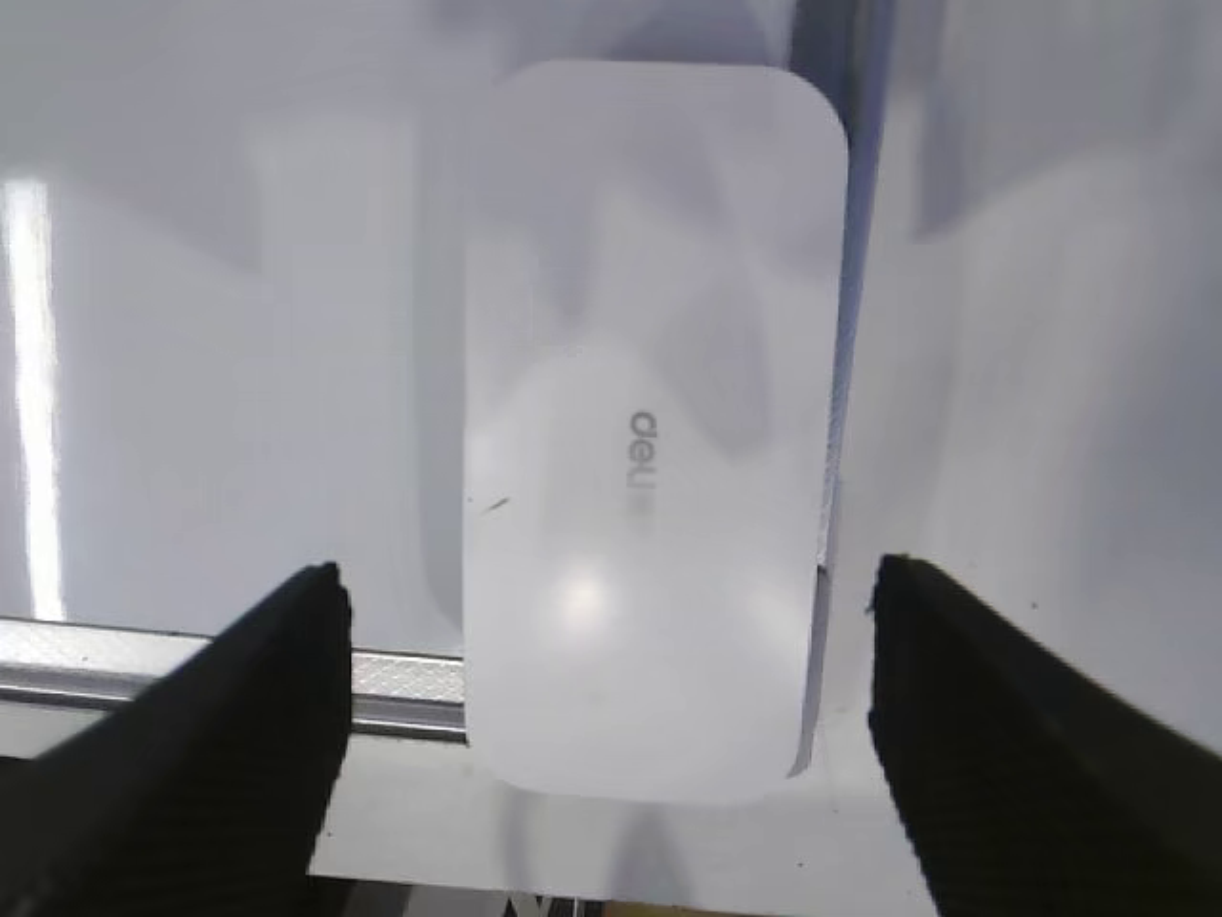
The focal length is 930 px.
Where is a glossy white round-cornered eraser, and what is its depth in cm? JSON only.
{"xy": [655, 209], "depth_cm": 15.4}
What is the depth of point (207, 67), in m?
0.183
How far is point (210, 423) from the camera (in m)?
0.199
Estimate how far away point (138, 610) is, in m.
0.208
